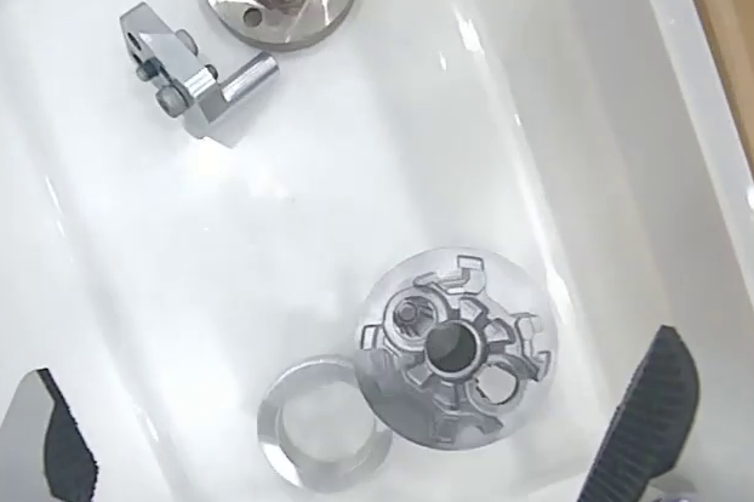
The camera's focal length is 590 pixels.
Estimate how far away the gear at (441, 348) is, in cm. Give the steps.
Physical span ~ 5.7 cm
Endpoints: (360, 335), (551, 366)
Span in pixels = sqrt((551 - 360)**2 + (366 - 335)**2) = 193 px
Depth = focal length * physical span / span in pixels = 590 * 5.7 / 193 = 17.4 cm
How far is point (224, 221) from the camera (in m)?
0.22
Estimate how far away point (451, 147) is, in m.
0.22
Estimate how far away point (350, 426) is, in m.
0.22
